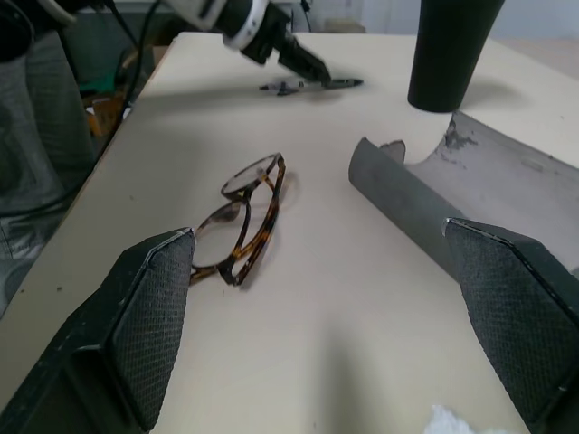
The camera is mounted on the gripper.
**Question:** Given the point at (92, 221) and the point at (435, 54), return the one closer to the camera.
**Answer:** the point at (92, 221)

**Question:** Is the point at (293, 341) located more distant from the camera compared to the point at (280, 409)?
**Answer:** yep

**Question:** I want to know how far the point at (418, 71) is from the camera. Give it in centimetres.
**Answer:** roughly 39.5 cm

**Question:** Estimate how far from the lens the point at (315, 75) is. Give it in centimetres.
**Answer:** roughly 41.5 cm

